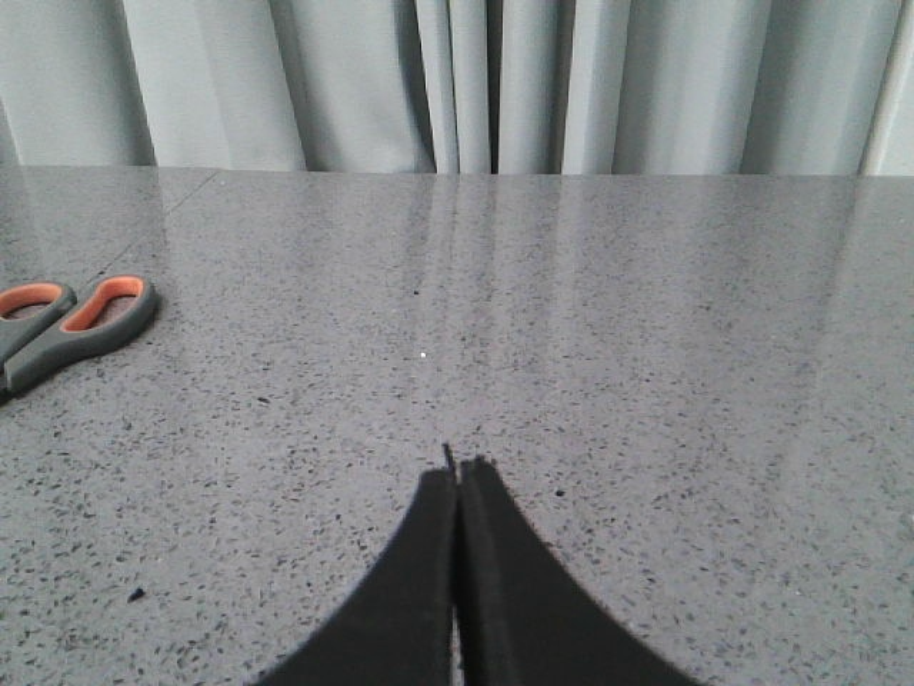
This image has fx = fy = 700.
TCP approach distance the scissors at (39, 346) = 18.5 cm.
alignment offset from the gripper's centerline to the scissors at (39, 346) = 17.9 cm left, 4.3 cm down.
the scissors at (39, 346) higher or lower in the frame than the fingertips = Higher.
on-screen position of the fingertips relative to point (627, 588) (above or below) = Above.
